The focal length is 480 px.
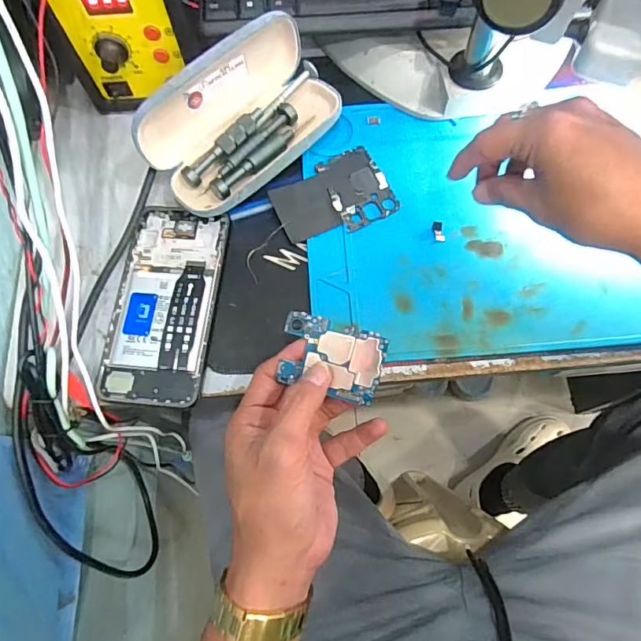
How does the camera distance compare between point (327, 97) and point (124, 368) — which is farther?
point (327, 97)

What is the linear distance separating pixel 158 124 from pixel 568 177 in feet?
0.967

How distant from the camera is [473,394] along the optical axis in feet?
3.369

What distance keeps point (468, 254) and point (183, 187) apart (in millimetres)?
235

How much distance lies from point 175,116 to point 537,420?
93.4 centimetres

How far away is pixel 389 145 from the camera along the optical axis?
41.2 cm

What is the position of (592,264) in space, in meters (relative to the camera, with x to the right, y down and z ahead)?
(0.209, -0.043, 0.370)

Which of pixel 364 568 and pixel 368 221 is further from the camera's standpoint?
pixel 364 568

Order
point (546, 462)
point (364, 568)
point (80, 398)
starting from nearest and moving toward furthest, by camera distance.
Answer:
point (80, 398) → point (364, 568) → point (546, 462)

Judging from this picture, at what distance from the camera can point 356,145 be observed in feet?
1.355

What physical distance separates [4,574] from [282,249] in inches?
12.01

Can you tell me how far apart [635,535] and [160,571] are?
1.759ft

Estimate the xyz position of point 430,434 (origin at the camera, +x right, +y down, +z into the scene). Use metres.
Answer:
(0.231, 0.239, 1.017)

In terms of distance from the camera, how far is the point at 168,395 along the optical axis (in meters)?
0.347

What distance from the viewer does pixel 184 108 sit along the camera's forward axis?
0.387 metres

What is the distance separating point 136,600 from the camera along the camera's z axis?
0.531m

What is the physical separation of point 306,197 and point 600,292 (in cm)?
23.7

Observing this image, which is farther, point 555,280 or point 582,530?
point 582,530

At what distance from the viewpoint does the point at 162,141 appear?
0.385 metres

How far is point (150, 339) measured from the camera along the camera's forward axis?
14.15 inches

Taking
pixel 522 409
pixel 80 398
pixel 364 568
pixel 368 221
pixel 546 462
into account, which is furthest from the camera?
pixel 522 409

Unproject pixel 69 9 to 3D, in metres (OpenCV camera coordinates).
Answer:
(-0.180, -0.223, 0.349)

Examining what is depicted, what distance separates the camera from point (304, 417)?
280 mm
